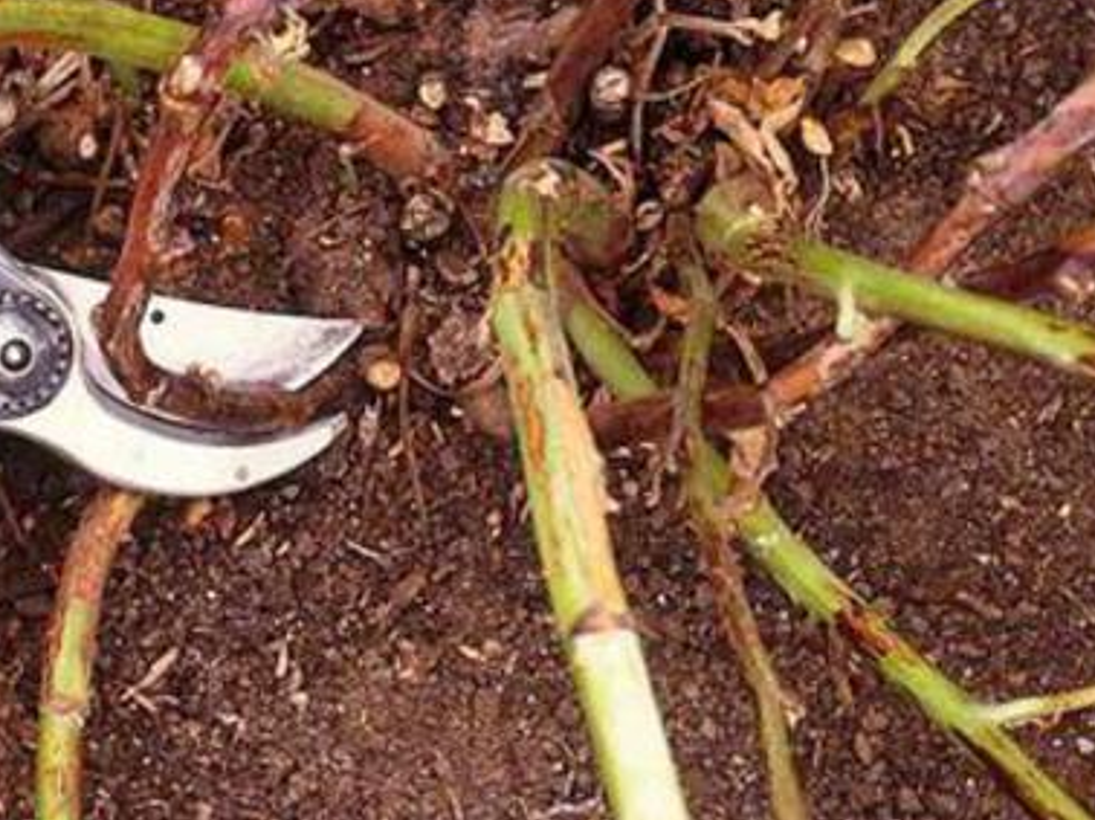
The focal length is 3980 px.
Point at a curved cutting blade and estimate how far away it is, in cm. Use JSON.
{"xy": [166, 444], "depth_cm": 72.2}
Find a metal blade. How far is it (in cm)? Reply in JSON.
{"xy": [221, 337], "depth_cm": 73.8}
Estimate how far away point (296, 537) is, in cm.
76.7
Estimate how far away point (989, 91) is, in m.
0.770
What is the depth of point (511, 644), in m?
0.766
